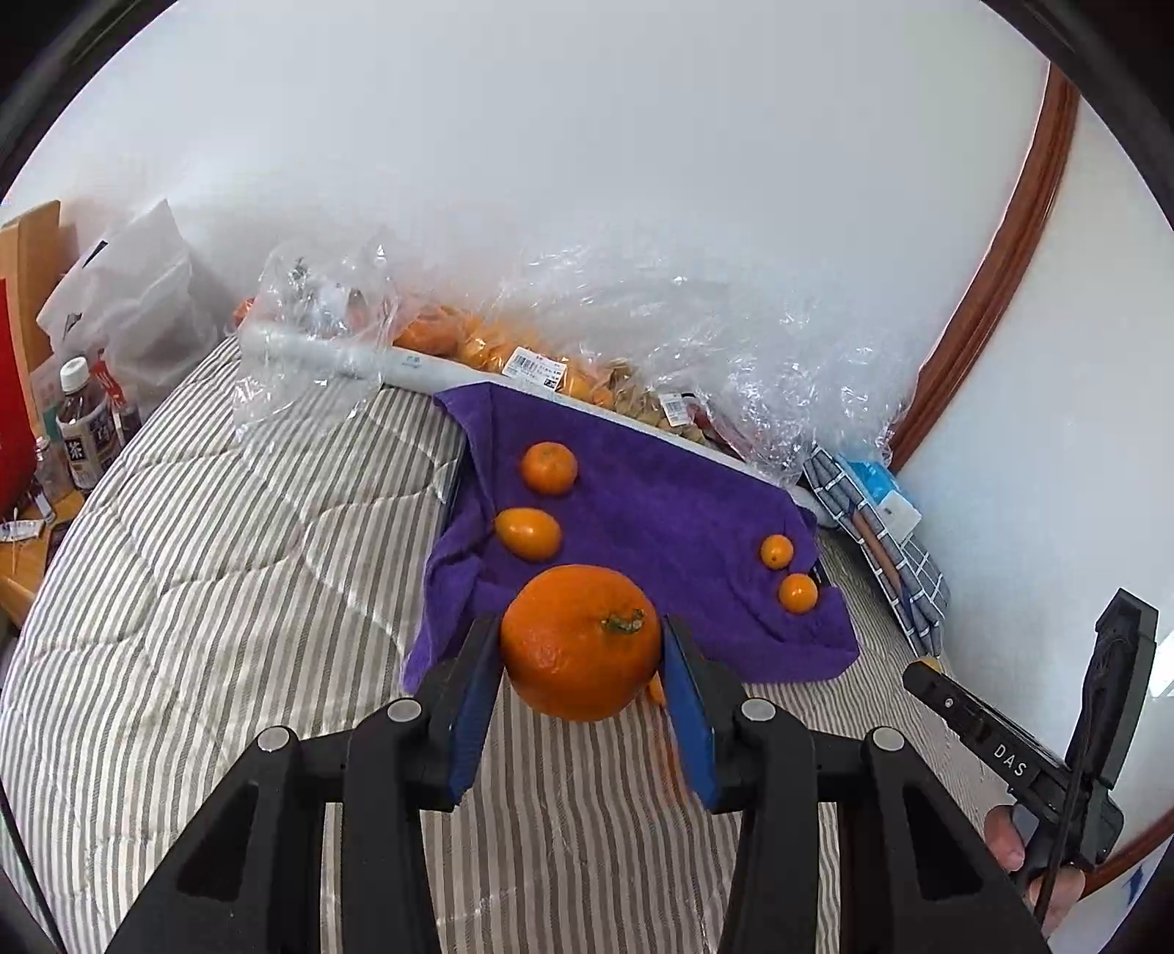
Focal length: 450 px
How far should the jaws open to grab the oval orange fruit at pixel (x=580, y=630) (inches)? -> About 1.5 inches
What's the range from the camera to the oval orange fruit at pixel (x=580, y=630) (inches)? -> About 3.9 inches
